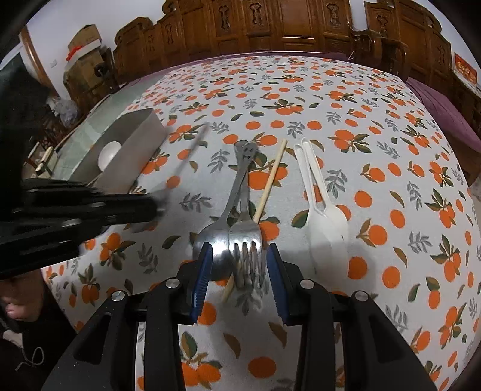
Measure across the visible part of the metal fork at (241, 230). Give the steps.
Physical size ≈ 2.5 cm
Edges: (229, 232), (259, 229)
Size in the image = √((259 − 229)² + (232 − 229)²) = 30 px
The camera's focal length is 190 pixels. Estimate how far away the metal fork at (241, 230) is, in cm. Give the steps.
Depth = focal length × physical size / size in the image = 190 × 2.5 / 30 = 15.8 cm
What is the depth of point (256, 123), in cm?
24.9
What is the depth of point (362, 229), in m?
0.14
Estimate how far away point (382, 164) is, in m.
0.17
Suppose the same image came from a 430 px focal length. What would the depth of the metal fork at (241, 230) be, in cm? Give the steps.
Depth = focal length × physical size / size in the image = 430 × 2.5 / 30 = 35.8 cm
